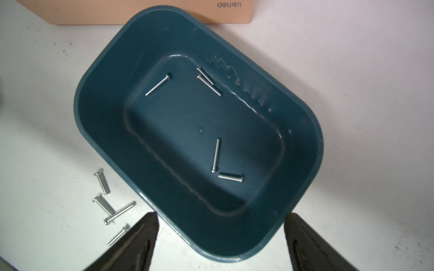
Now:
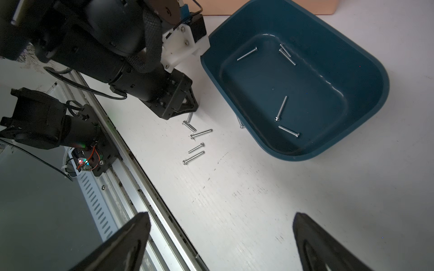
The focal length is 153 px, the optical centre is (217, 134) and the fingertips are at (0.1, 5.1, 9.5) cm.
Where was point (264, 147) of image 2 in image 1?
[201, 251]
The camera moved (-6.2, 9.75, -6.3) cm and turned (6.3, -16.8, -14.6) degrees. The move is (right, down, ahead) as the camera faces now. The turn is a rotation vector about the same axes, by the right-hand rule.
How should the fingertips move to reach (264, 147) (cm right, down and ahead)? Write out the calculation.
Same point in image 1: (201, 251)
Lens distortion: small
Without the rotation = (201, 251) rotated by (-6.3, 16.8, 14.6) degrees = (213, 275)
Parallax in y = 275 - 147 = 128 px
Pixels from centre = 275 - 134 = 141 px
Depth = (focal length * move down - pixels from centre * move ahead) / parallax = (153 * 9.75 - 141 * (-6.3)) / 128 = (1491.75 - (-888.3)) / 128 = 2380.05 / 128 = 18.6 cm
Right of the camera ≈ 5.8 cm
Down from the camera ≈ 1.4 cm
From the fingertips = (right, down, depth) - fingertips = (5.8, 1.4, 18.6) - (0.1, 5.1, 9.5) = (5.7, -3.7, 9.1) cm
Between the fingers? no
